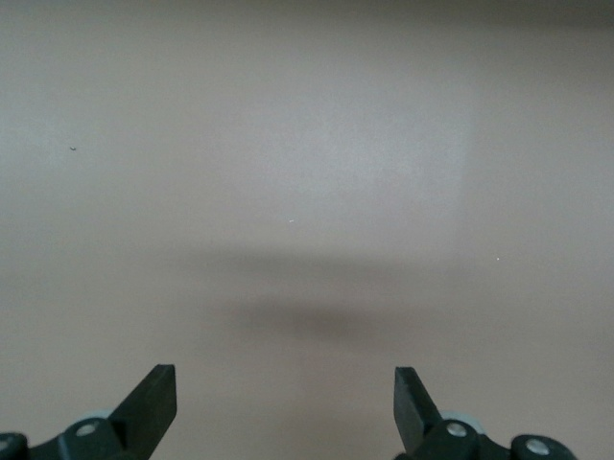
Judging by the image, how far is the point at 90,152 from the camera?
1.620 feet

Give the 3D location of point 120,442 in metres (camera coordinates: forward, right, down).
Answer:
(0.107, -0.055, 0.061)

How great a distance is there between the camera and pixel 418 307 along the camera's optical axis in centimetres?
49.1

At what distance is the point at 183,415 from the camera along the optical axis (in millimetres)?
524

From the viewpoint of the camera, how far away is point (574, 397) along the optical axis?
1.611ft

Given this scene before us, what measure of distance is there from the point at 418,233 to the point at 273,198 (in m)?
0.193

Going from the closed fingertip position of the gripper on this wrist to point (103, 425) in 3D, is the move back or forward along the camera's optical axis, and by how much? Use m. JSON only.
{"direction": "back", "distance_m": 0.058}

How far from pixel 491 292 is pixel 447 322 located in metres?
0.069

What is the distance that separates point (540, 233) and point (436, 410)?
0.441m

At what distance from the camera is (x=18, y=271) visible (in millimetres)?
517

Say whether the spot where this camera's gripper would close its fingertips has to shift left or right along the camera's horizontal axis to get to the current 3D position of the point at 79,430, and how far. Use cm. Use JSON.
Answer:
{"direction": "left", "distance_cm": 5.4}

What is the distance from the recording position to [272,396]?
1.688 feet

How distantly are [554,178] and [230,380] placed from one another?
1.651 feet

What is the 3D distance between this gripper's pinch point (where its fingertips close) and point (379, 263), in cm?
34.0

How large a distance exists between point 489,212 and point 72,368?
0.613 meters

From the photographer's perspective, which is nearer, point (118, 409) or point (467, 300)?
point (118, 409)

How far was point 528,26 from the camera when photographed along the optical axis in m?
0.447

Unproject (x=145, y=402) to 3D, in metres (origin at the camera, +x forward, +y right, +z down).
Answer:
(0.123, -0.055, 0.056)

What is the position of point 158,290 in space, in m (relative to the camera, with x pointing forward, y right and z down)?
(0.508, -0.207, 0.078)

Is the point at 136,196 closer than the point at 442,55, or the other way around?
the point at 442,55

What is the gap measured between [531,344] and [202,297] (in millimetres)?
444

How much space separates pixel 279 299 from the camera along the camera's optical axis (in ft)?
1.640

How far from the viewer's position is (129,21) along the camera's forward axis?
473 mm

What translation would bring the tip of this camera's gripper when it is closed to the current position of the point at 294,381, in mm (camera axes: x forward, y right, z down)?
(347, -12, 142)
